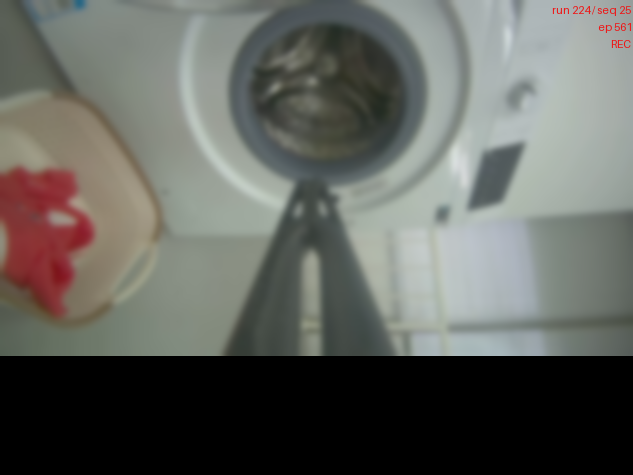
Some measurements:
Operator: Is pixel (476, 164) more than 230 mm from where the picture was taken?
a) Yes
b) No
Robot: a)
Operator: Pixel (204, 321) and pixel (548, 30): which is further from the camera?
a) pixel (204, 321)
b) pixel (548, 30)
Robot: a)
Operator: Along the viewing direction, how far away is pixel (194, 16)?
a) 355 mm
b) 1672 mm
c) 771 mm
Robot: a)
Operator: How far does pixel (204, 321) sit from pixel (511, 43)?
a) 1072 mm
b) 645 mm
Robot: a)
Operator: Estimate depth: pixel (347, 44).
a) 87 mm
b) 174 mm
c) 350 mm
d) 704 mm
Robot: d)
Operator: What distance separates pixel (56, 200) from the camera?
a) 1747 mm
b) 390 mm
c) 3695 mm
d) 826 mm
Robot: b)
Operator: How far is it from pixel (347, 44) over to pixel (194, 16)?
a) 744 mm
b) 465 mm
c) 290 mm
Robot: b)
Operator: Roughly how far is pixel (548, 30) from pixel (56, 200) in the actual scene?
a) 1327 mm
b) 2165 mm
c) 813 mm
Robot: c)
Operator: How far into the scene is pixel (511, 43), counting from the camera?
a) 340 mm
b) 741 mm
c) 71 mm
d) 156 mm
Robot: a)
